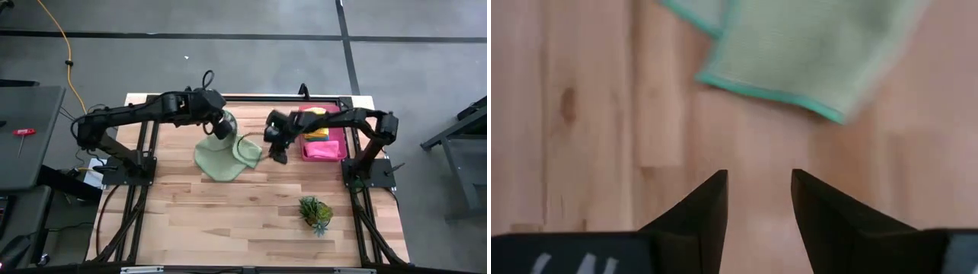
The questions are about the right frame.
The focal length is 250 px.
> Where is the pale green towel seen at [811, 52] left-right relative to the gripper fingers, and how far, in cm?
Right 3.5 cm.
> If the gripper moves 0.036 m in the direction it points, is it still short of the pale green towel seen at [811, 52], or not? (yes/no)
Yes.
